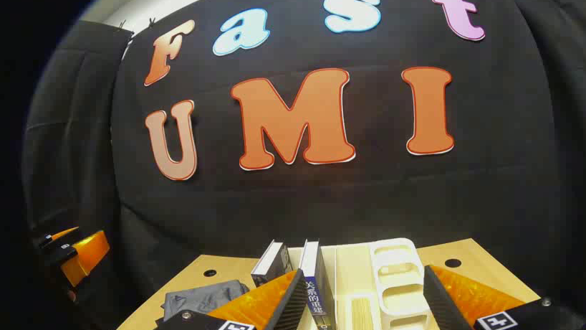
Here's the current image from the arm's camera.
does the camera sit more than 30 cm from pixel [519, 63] Yes.
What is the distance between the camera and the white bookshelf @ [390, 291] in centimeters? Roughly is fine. 34 cm.
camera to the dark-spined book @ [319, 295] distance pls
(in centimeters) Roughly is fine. 34 cm.
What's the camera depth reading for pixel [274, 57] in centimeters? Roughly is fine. 63 cm.
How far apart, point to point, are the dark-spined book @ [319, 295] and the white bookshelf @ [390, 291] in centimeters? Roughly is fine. 14 cm.
